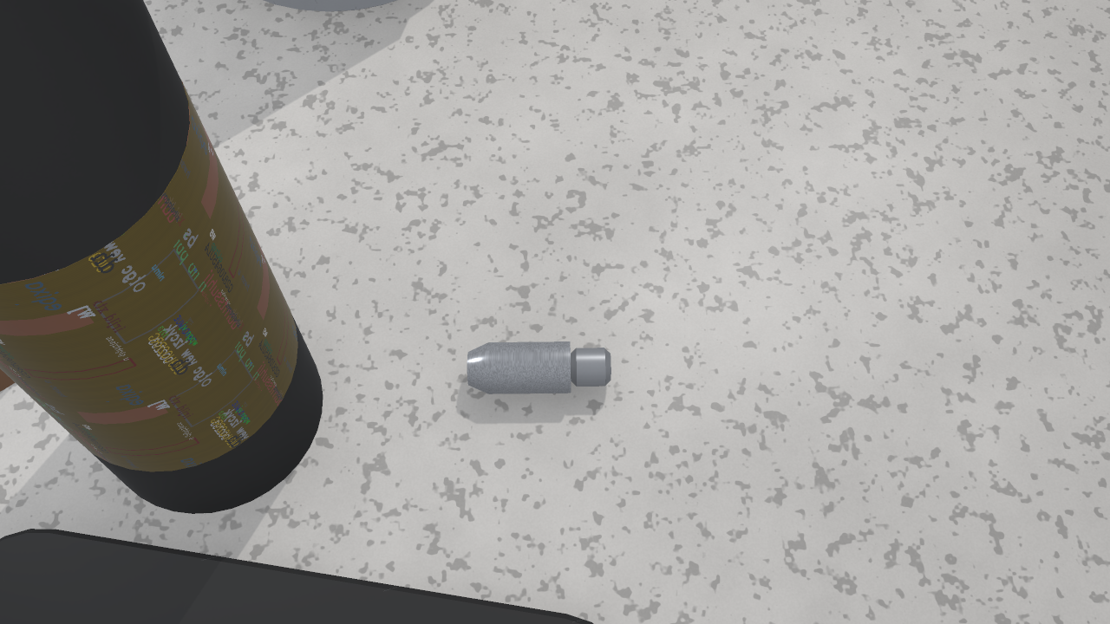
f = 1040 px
<question>please estimate depth for the surface at column 1067, row 170
1) 21.2 cm
2) 81.4 cm
3) 41.6 cm</question>
<answer>3)</answer>
<question>At what distance from the camera does the plug seen at column 536, row 367 appear?
1) 146.9 cm
2) 17.5 cm
3) 72.4 cm
4) 35.6 cm</question>
<answer>4)</answer>
<question>Estimate, in the real 3D scene, the distance from the surface at column 51, row 409 to the plug seen at column 536, row 367.
1) 21.3 cm
2) 14.9 cm</question>
<answer>2)</answer>
<question>How far off is the surface at column 344, row 173 from whoever took this picture?
1) 94.8 cm
2) 63.0 cm
3) 41.9 cm
4) 142.7 cm</question>
<answer>3)</answer>
<question>What is the direct line distance between the surface at column 905, row 342 and the surface at column 136, row 282?
1) 124.4 cm
2) 26.4 cm
3) 57.3 cm</question>
<answer>2)</answer>
